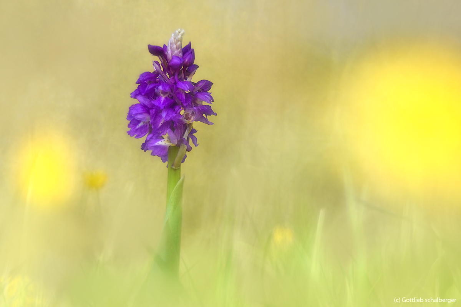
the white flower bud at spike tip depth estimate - 219 millimeters
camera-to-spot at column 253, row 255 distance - 252 millimeters
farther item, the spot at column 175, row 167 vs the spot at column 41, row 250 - the spot at column 41, row 250
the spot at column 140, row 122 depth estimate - 227 millimeters
